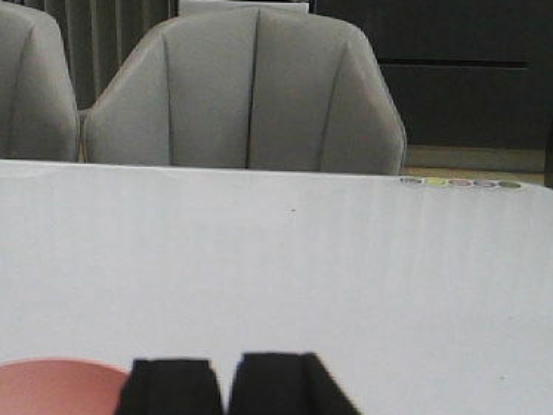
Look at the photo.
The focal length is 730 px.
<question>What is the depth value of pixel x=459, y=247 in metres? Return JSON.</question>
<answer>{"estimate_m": 0.702}</answer>
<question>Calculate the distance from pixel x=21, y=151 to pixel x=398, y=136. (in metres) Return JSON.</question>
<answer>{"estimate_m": 0.575}</answer>
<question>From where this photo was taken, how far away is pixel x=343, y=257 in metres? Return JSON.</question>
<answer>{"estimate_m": 0.666}</answer>
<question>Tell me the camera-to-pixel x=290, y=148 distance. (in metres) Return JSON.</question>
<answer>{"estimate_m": 1.156}</answer>
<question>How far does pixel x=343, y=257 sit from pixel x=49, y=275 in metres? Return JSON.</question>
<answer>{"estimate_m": 0.261}</answer>
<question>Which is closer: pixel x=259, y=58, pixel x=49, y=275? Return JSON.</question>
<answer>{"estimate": "pixel x=49, y=275"}</answer>
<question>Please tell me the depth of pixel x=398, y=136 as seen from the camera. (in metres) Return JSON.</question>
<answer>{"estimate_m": 1.045}</answer>
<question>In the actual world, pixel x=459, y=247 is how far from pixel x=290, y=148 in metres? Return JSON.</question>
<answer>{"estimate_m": 0.495}</answer>
